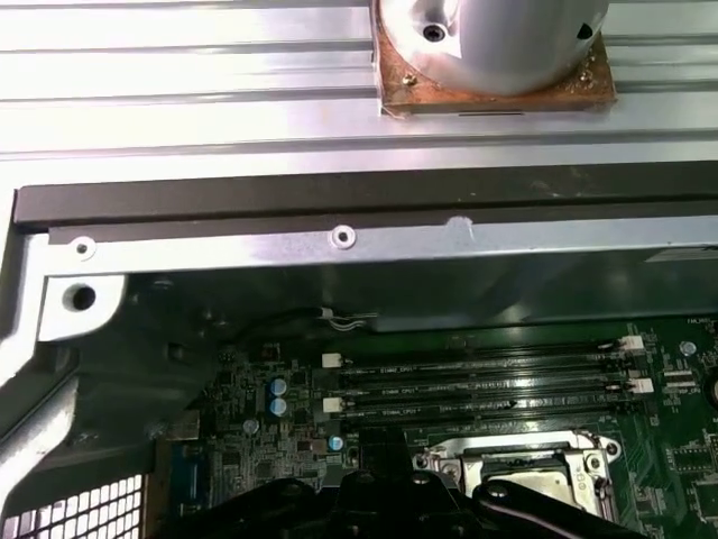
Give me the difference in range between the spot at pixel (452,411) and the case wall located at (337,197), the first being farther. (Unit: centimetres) 13.2 cm.
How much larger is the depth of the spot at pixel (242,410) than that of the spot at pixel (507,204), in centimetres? 13.0 cm.
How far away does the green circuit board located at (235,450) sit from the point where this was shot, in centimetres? 21.3 cm.
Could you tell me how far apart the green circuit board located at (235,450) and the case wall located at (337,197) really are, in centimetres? 16.9 cm.
